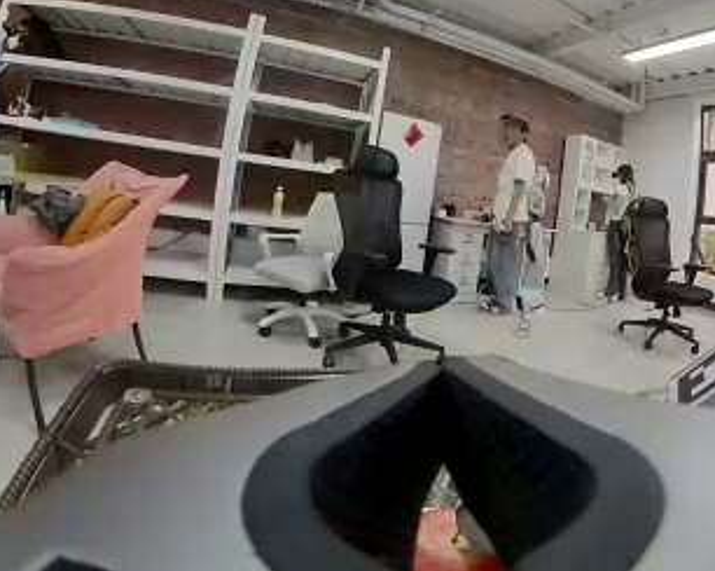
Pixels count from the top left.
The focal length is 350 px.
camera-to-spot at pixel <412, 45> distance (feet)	8.4
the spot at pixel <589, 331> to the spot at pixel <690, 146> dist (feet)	8.8
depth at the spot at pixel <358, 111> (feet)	8.6
